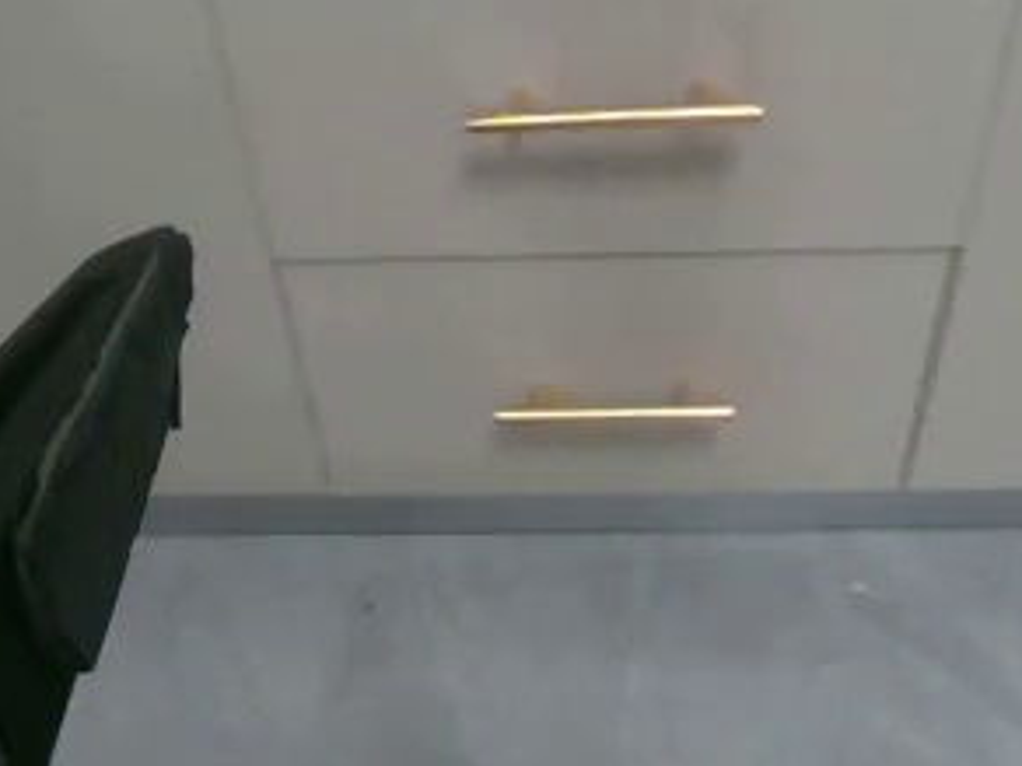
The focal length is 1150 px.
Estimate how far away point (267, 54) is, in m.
0.622
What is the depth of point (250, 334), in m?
0.763
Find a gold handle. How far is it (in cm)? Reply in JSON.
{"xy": [708, 110], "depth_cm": 63.1}
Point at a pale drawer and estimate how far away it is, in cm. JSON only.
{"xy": [796, 334], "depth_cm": 75.9}
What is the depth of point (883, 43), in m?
0.618
